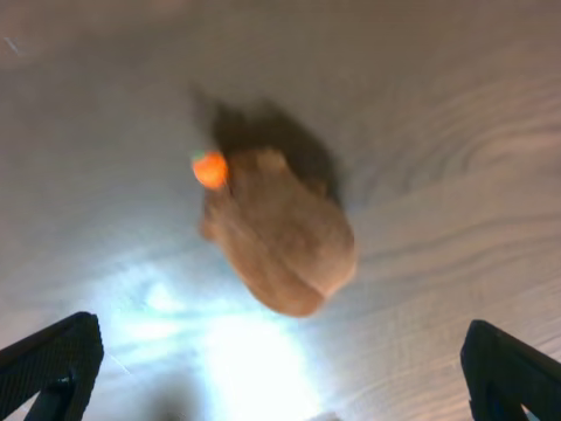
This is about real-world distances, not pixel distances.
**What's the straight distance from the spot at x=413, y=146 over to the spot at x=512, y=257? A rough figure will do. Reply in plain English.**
Straight-line distance, the spot at x=413, y=146 to the spot at x=512, y=257: 140 millimeters.

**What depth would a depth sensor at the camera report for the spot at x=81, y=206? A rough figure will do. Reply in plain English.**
In camera coordinates, the spot at x=81, y=206 has a depth of 277 millimeters.

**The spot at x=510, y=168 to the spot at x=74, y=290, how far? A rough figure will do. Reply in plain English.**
The straight-line distance between the spot at x=510, y=168 and the spot at x=74, y=290 is 361 millimeters.

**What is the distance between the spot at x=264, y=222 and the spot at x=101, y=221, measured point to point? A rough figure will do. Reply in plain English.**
Between the spot at x=264, y=222 and the spot at x=101, y=221, the distance is 139 millimeters.

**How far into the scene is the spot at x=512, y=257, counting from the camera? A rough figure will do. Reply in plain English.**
Looking through the camera, the spot at x=512, y=257 is about 331 millimeters away.

